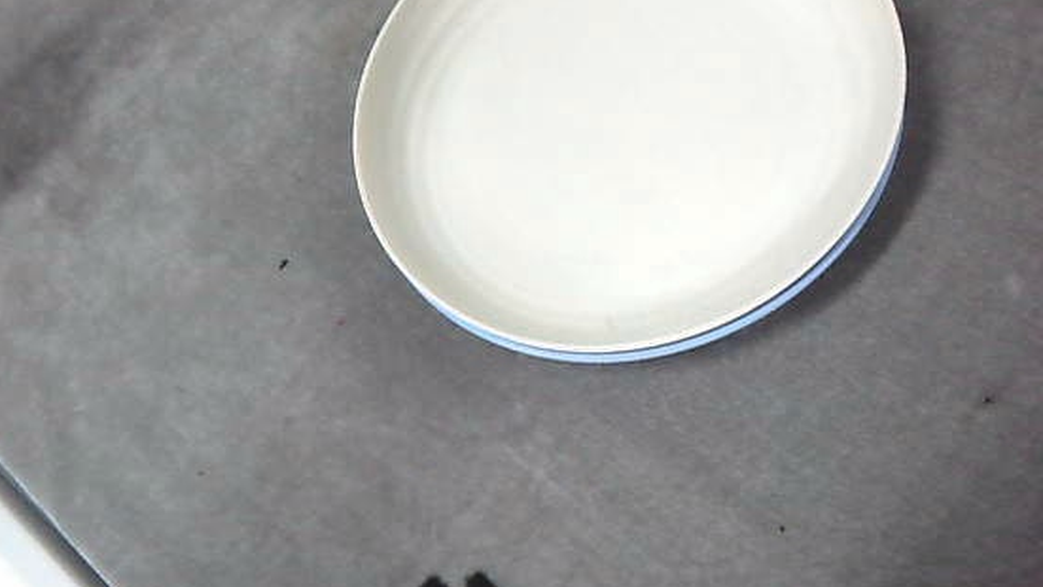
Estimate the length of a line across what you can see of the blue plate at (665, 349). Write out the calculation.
Real size: about 20.2 cm
Opposite edges: (353, 155), (898, 155)
Size in the image = 898 - 353 = 545 px
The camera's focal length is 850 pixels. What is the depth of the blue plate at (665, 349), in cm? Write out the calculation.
Distance from the camera = focal length * real size / size in the image = 850 * 20.2 / 545 = 31.5 cm
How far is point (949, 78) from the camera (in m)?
0.318
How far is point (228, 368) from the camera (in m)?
0.372
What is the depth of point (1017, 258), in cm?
29.1
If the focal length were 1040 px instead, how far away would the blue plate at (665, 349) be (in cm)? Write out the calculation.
Distance from the camera = focal length * real size / size in the image = 1040 * 20.2 / 545 = 38.5 cm
